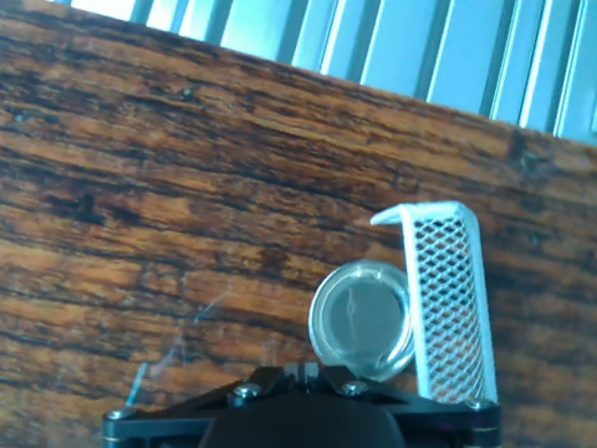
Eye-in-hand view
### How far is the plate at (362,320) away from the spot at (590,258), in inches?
6 in

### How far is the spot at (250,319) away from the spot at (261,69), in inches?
5 in

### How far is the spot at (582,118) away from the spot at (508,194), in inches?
3 in

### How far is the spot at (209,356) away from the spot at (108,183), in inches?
4 in

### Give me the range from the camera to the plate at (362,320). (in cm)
30 cm

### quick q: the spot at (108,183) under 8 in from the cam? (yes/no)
no

